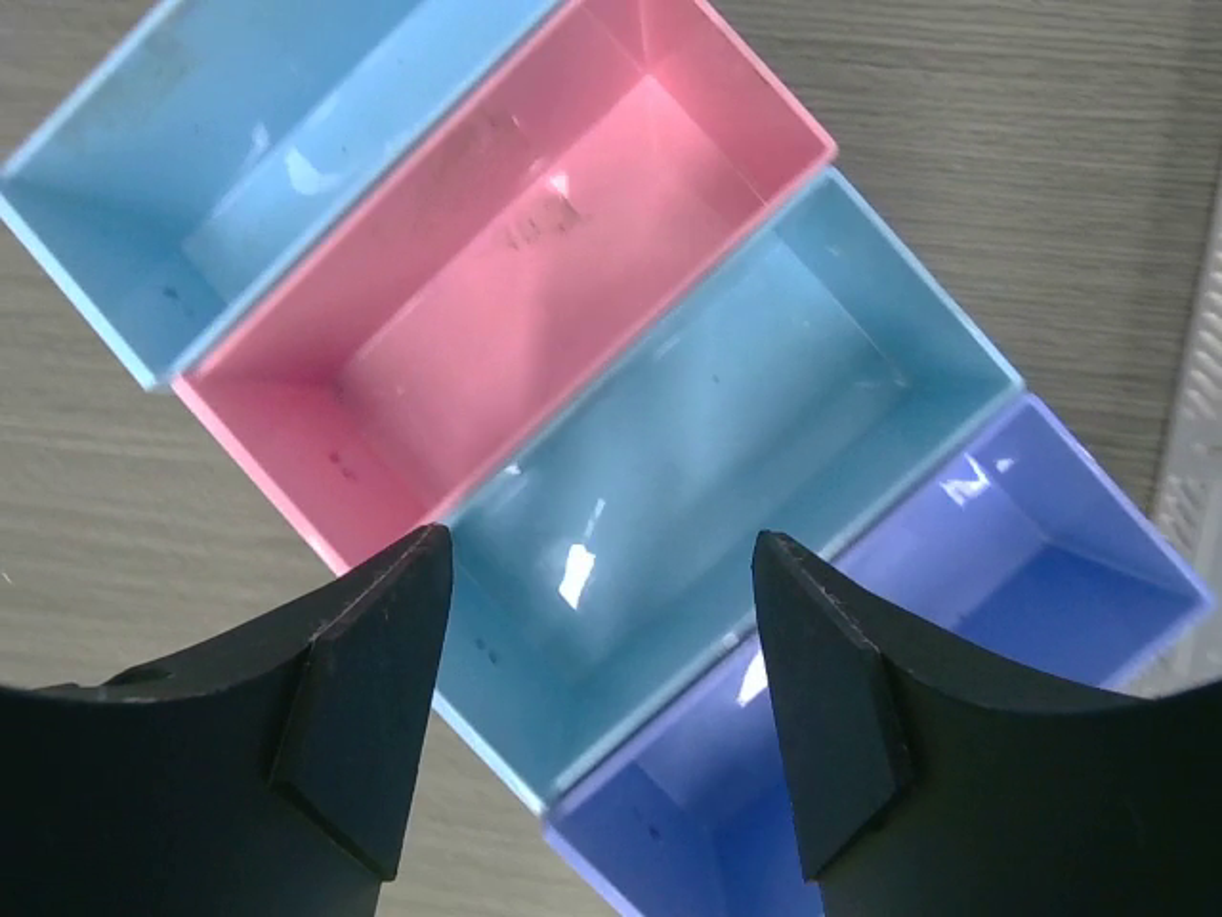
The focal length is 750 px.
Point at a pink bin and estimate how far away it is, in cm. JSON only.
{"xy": [634, 142], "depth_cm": 25.7}
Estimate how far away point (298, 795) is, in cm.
7.8
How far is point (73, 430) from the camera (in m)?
0.276
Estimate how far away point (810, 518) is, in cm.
22.5
